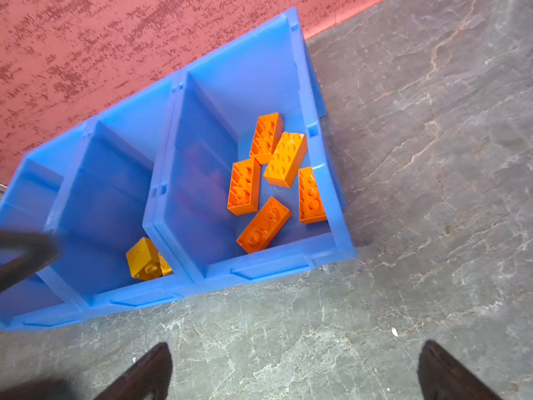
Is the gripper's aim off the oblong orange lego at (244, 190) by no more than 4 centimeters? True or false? false
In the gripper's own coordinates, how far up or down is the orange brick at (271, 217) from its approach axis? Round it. For the arm to point straight at the orange brick at (271, 217), its up/down shift in the gripper's own frame is 5 centimeters down.
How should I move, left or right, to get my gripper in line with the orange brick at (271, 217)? Left, that's it.
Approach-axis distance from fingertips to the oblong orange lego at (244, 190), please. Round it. About 23 centimeters along the axis.
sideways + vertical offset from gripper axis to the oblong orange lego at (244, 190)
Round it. Move the gripper 5 centimeters to the left and 3 centimeters down.
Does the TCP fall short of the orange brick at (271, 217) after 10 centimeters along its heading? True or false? true
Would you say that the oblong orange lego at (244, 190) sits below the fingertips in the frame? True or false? False.
